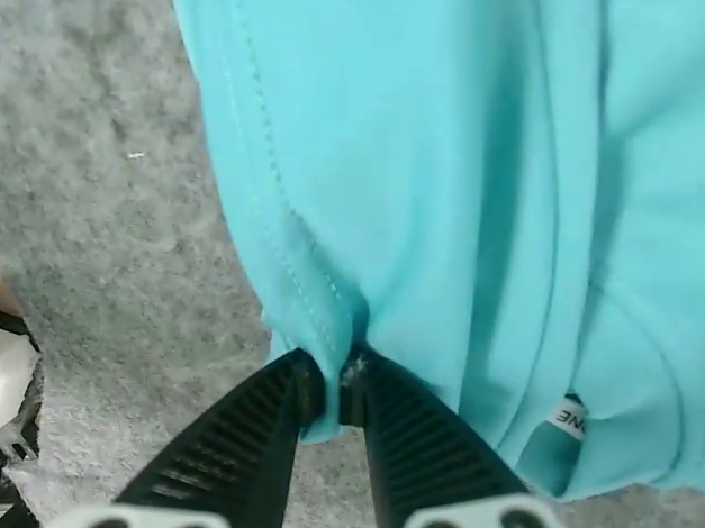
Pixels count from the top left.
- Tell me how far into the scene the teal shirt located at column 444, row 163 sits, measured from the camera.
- 10.2 centimeters
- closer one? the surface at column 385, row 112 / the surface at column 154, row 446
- the surface at column 385, row 112
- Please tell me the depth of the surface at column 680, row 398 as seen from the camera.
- 10.9 centimeters
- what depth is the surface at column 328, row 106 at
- 10.7 centimeters
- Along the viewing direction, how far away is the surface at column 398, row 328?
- 12.0 centimeters
